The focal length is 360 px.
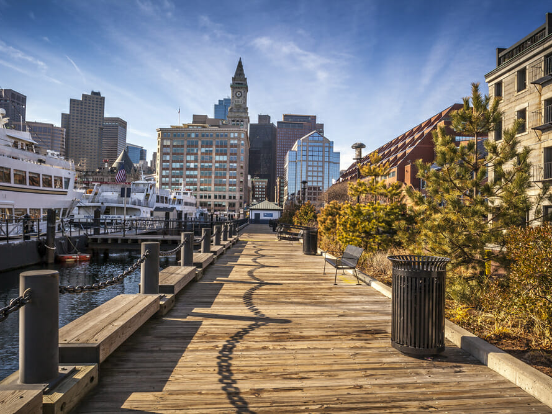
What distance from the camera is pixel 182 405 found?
130 inches

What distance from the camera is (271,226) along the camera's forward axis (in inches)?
1817

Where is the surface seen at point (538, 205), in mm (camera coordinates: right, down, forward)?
(5367, -24, 7155)

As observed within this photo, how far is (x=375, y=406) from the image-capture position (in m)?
3.32

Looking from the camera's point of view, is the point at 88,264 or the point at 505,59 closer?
the point at 88,264

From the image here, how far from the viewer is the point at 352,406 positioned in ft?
10.9

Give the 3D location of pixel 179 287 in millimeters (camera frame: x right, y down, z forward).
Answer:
(-1989, 1649, 7343)

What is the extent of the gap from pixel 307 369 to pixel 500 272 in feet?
23.4

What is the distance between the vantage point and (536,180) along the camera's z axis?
25246mm

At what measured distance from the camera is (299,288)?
28.9 feet

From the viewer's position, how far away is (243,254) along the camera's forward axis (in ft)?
52.0

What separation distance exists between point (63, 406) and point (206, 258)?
816cm

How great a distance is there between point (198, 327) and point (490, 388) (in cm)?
400

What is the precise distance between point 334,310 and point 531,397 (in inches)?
141

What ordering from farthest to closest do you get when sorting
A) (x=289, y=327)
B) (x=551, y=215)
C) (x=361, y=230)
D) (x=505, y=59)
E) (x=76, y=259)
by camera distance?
(x=505, y=59)
(x=76, y=259)
(x=361, y=230)
(x=551, y=215)
(x=289, y=327)

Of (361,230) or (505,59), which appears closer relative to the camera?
(361,230)

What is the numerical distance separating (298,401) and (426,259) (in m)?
3.38

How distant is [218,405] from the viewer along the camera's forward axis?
3.30 meters

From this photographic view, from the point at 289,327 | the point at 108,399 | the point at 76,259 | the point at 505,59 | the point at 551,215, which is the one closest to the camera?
the point at 108,399

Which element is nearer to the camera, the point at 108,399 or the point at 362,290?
the point at 108,399

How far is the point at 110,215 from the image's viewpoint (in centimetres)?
4496

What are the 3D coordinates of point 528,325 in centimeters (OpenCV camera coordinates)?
(390, 184, 542)

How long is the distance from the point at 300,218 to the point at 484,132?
27.5 m
